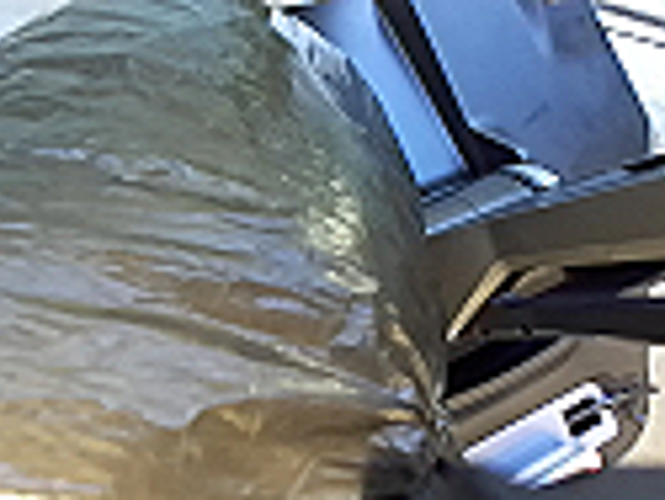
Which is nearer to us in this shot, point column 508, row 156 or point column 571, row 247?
Point column 571, row 247.
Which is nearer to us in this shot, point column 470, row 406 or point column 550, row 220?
Point column 550, row 220.
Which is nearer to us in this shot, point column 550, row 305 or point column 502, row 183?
Point column 550, row 305.
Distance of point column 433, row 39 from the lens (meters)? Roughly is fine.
About 0.53 meters.
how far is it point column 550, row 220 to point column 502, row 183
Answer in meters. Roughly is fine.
About 0.20 meters.
